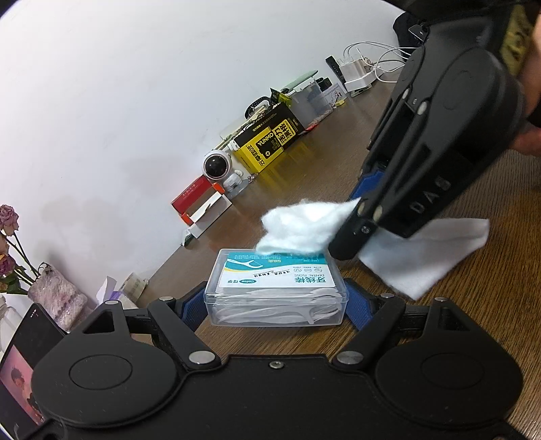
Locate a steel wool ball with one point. I don't see a steel wool ball.
Guess how far the box located at (276, 288) is from the lens. Roughly 12.4 cm from the viewpoint.
